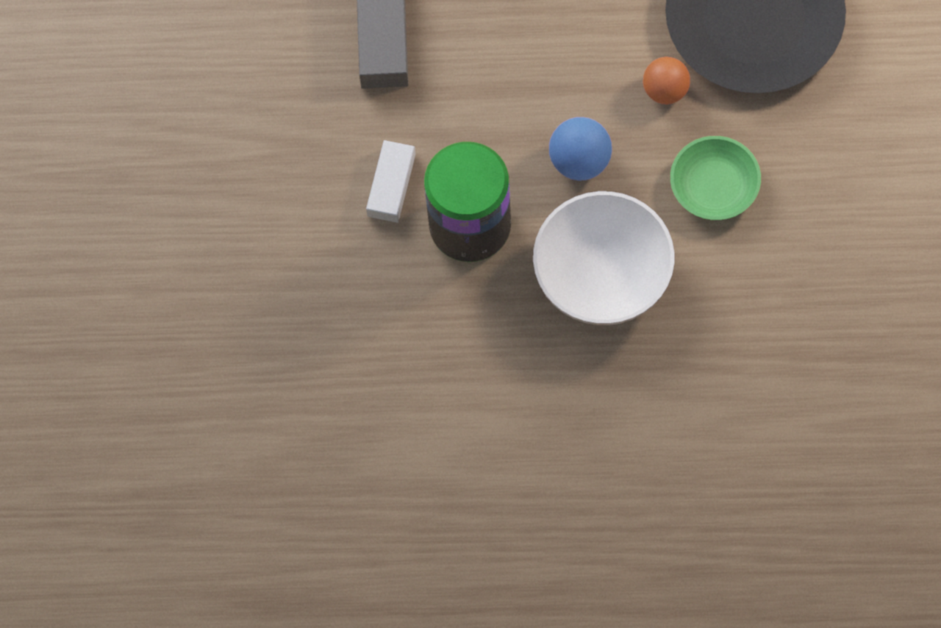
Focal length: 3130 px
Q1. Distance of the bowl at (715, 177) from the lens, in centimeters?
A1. 283cm.

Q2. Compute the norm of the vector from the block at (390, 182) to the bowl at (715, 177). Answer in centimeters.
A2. 29cm.

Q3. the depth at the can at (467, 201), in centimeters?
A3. 271cm.

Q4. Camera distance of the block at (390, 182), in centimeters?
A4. 282cm.

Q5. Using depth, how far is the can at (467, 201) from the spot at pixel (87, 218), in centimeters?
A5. 37cm.

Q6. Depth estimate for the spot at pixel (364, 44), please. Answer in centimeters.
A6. 285cm.

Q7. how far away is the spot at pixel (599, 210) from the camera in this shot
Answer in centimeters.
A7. 280cm.

